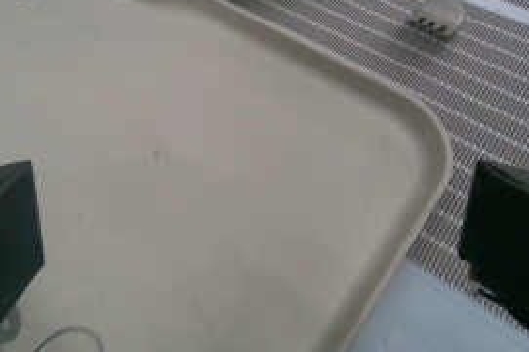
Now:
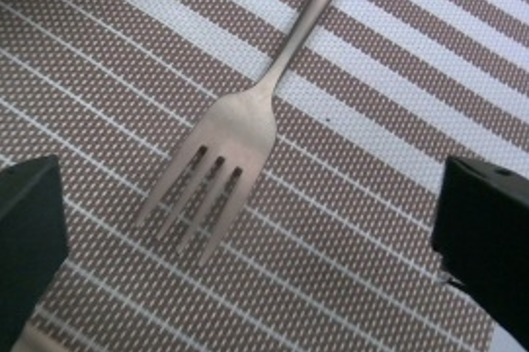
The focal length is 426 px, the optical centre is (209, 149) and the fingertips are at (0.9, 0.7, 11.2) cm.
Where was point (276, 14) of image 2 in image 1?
out of view
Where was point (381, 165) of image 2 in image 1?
out of view
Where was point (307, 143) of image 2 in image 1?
[484, 20]
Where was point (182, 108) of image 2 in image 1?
[407, 6]
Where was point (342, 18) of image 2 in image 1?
out of view
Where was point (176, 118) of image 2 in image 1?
[404, 10]
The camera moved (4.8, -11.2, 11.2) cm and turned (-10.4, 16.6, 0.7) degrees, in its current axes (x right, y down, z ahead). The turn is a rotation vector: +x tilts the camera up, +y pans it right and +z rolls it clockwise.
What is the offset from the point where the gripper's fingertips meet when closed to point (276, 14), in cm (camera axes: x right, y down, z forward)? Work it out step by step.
In image 1: out of view, so can't triangulate
Depth by eye ≈ 14.5 cm
Right of the camera = (x − centre x) × depth ÷ focal length = (276 − 209) × 14.5 ÷ 426 = 2.3 cm
Down from the camera = (y − centre y) × depth ÷ focal length = (14 − 149) × 14.5 ÷ 426 = -4.6 cm
From the fingertips = (right, down, depth) − fingertips = (2.3, -4.6, 14.5) − (0.9, 0.7, 11.2) = (1.4, -5.3, 3.3) cm
If I closed now, would that point be between the fingertips? no
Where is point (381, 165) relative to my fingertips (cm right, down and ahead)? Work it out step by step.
In image 1: out of view, so can't triangulate
Depth by eye ≈ 13.3 cm
Right of the camera = (x − centre x) × depth ÷ focal length = (381 − 209) × 13.3 ÷ 426 = 5.4 cm
Down from the camera = (y − centre y) × depth ÷ focal length = (165 − 149) × 13.3 ÷ 426 = 0.5 cm
From the fingertips = (right, down, depth) − fingertips = (5.4, 0.5, 13.3) − (0.9, 0.7, 11.2) = (4.5, -0.2, 2.1) cm
If I closed now, would that point be between the fingertips? no
